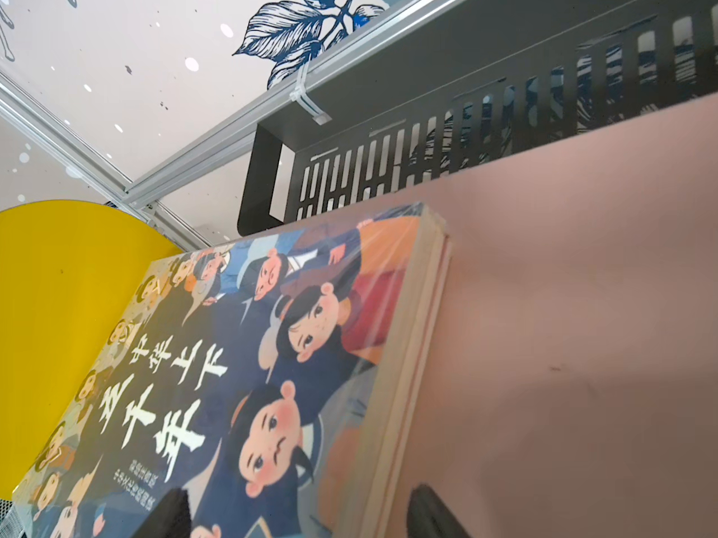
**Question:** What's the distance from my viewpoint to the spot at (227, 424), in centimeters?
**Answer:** 13.3cm

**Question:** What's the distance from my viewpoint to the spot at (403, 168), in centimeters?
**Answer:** 32.6cm

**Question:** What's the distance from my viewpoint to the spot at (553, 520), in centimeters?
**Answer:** 9.7cm

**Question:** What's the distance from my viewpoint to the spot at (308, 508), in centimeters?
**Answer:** 10.0cm

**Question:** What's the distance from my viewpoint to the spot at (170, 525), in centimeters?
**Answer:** 7.2cm

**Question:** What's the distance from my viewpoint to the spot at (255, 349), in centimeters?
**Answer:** 15.0cm

